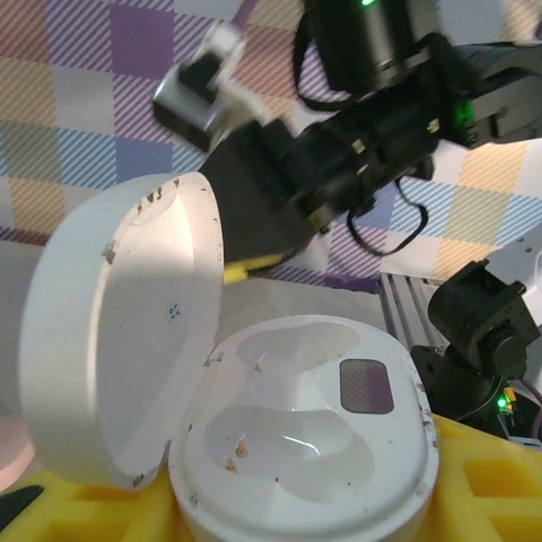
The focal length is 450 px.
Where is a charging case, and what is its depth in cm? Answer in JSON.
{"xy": [290, 431], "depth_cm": 6.3}
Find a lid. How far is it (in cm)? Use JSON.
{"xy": [132, 352], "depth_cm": 6.7}
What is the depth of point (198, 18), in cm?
59.6
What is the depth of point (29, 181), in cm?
70.2
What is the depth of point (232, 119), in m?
0.260
